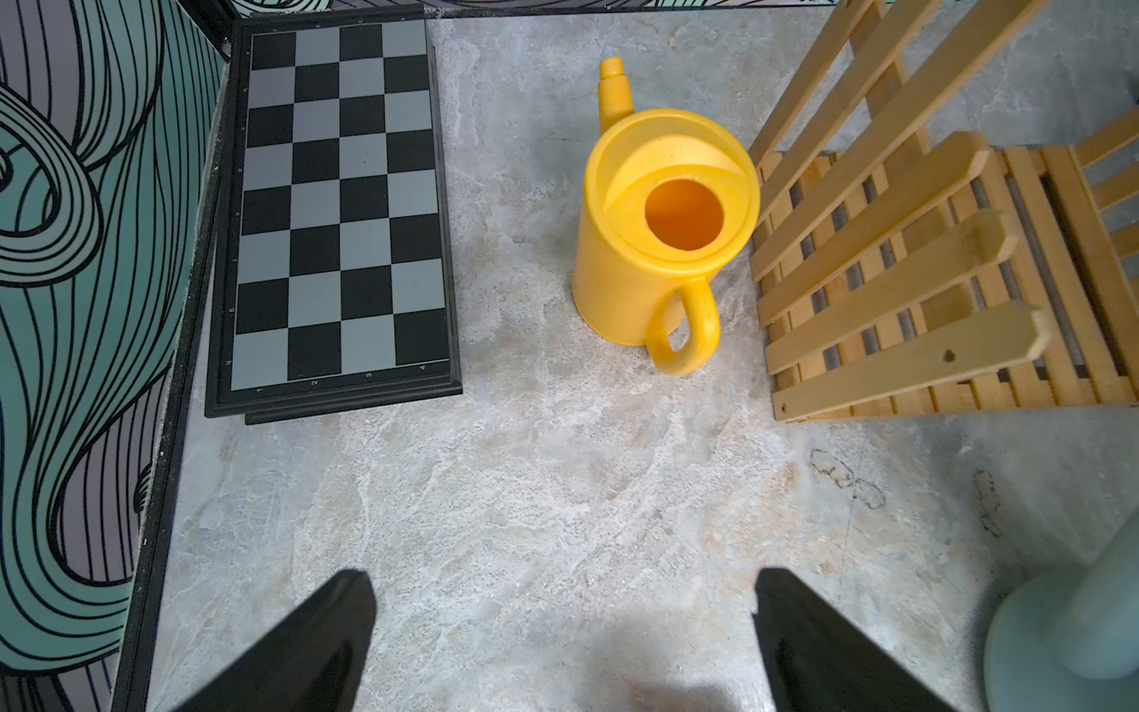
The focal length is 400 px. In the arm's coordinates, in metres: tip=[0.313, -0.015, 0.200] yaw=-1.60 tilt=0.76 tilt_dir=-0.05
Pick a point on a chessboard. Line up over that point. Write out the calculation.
Chessboard: at (334, 285)
Going straight down, the gripper lands at: (558, 523)
Offset right in the picture ≈ -0.157 m
Offset up in the picture ≈ 0.151 m
Picture right, in the arm's axes = (cos(yaw), sin(yaw)) = (cos(-1.60), sin(-1.60)) = (-0.029, -1.000)
Picture up, in the arm's axes = (-sin(yaw), cos(yaw)) = (1.000, -0.029)
Move = offset right × picture right + offset up × picture up = -0.157 × (-0.029, -1.000) + 0.151 × (1.000, -0.029) = (0.156, 0.153) m
New position = tip + move = (0.313, -0.015) + (0.156, 0.153) = (0.469, 0.138) m
Length of the move = √(0.156² + 0.153²) = 0.219 m
Lined up before moving (within 0.02 m)? 0.219 ≥ 0.02, so no
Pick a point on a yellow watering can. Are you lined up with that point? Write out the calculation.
Yellow watering can: at (670, 211)
Going straight down, the gripper lands at: (558, 523)
Offset right in the picture ≈ 0.064 m
Offset up in the picture ≈ 0.164 m
Picture right, in the arm's axes = (cos(yaw), sin(yaw)) = (cos(-1.60), sin(-1.60)) = (-0.029, -1.000)
Picture up, in the arm's axes = (-sin(yaw), cos(yaw)) = (1.000, -0.029)
Move = offset right × picture right + offset up × picture up = 0.064 × (-0.029, -1.000) + 0.164 × (1.000, -0.029) = (0.162, -0.069) m
New position = tip + move = (0.313, -0.015) + (0.162, -0.069) = (0.475, -0.084) m
Length of the move = √(0.162² + (-0.069)²) = 0.176 m
Lined up (within 0.02 m)? 0.176 ≥ 0.02, so no
